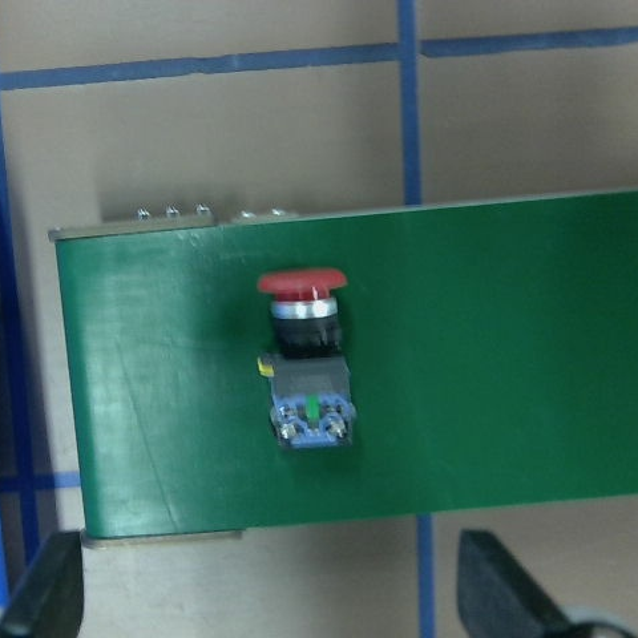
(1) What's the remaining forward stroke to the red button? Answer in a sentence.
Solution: Looking down the gripper's axis, the fingertips are behind the red button by 136 mm.
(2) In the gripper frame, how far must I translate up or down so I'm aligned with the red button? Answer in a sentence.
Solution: In the gripper frame, the red button's up/down displacement from the approach line is 60 mm up.
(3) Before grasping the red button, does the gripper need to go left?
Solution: No.
